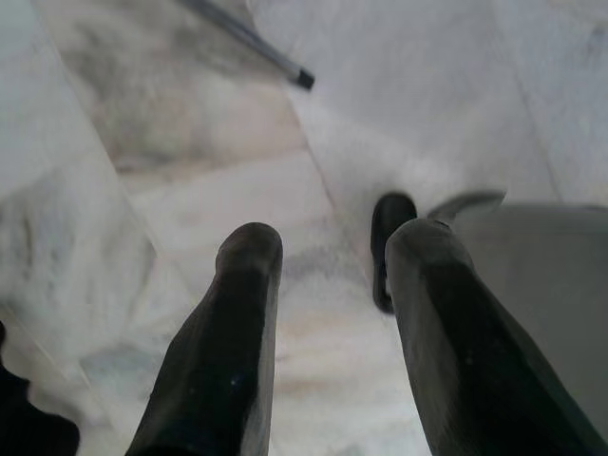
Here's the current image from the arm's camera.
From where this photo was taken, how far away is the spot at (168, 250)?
The camera sees the spot at (168, 250) at a depth of 62.5 cm.
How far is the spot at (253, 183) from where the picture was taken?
In this image, the depth of the spot at (253, 183) is roughly 59.4 cm.
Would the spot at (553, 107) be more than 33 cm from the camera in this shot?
yes
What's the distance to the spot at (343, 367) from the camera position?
From where the picture was taken, the spot at (343, 367) is about 63.1 cm away.
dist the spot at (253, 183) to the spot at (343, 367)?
Going straight from the spot at (253, 183) to the spot at (343, 367) covers 33.2 cm.
